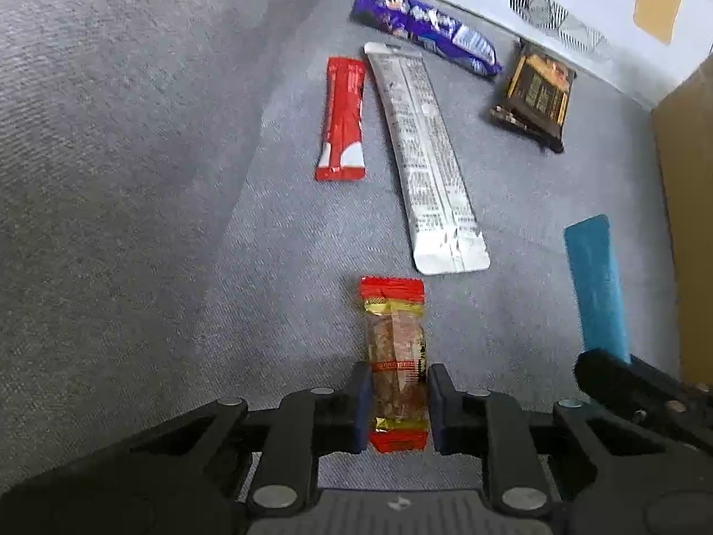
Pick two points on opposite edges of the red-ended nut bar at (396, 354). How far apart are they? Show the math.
Actual size ≈ 6.8 cm
Endpoints: (390, 277), (404, 451)
Size in pixels = √((404 - 390)² + (451 - 277)²) = 175 px
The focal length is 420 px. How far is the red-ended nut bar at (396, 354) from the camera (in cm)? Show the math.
Distance from the camera = focal length · actual size / size in pixels = 420 · 6.8 / 175 = 16.3 cm
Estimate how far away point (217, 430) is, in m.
0.077
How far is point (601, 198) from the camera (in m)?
0.267
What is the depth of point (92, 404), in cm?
8.9
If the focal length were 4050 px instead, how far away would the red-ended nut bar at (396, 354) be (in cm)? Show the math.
Distance from the camera = focal length · actual size / size in pixels = 4050 · 6.8 / 175 = 157.4 cm
